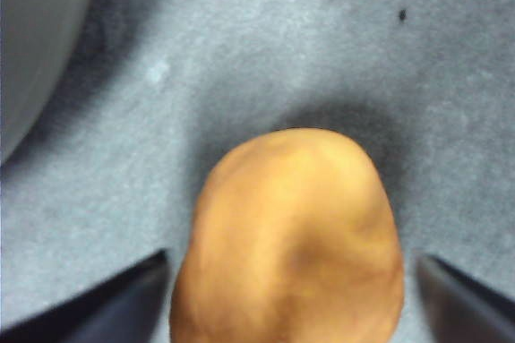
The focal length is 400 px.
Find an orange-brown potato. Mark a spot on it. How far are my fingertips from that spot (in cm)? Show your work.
Where the fingertips would meet: pixel (293, 258), depth ≈ 13.4 cm
Orange-brown potato: pixel (291, 276), depth ≈ 8.8 cm
Forward = object depth − fingertip depth = 8.8 − 13.4 = -4.6 cm
Right of the fingertips ≈ 0.0 cm
Down from the fingertips ≈ -0.5 cm
Total distance = √(forward² + right² + down²) = √((-4.6)² + 0.0² + (-0.5)²) = 4.6 cm
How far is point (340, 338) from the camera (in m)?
0.089
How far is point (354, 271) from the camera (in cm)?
9.3
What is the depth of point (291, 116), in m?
0.144
